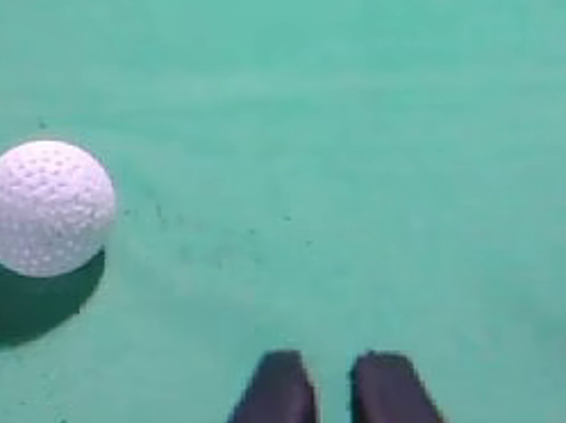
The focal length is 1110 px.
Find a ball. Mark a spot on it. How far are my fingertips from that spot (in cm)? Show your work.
Where the fingertips would meet: at (321, 343), depth ≈ 12.1 cm
Ball: at (46, 196), depth ≈ 30.4 cm
Ahead = object depth - fingertip depth = 30.4 - 12.1 = 18.3 cm
Right of the fingertips ≈ -7.7 cm
Down from the fingertips ≈ -0.2 cm
Total distance = sqrt(ahead^2 + right^2 + down^2) = sqrt(18.3^2 + (-7.7)^2 + (-0.2)^2) = 19.9 cm
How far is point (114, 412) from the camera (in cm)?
28.4
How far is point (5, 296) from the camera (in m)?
0.321
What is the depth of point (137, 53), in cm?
41.3
